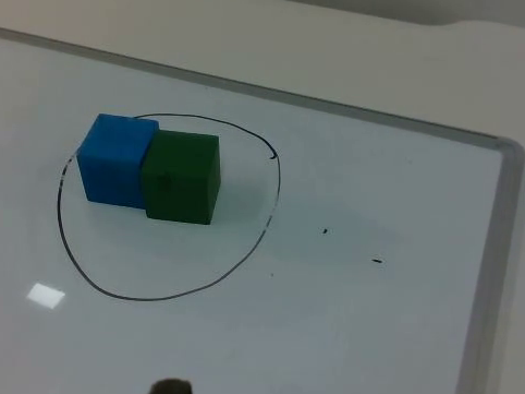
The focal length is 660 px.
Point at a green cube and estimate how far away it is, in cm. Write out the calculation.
Position in the image: (181, 169)
Edges: (175, 221), (185, 133)
Span in pixels = sqrt((185 - 175)**2 + (221 - 133)**2) = 89 px
Physical span ~ 6.6 cm
Depth = focal length * physical span / span in pixels = 660 * 6.6 / 89 = 48.9 cm
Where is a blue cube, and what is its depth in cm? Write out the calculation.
Position in the image: (110, 155)
Edges: (107, 203), (121, 117)
Span in pixels = sqrt((121 - 107)**2 + (203 - 117)**2) = 87 px
Physical span ~ 6.7 cm
Depth = focal length * physical span / span in pixels = 660 * 6.7 / 87 = 50.8 cm
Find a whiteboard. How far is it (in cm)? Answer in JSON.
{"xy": [326, 355], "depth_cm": 42.9}
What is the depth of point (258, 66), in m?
0.655
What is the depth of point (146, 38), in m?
0.691
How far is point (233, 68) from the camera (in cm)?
65.3
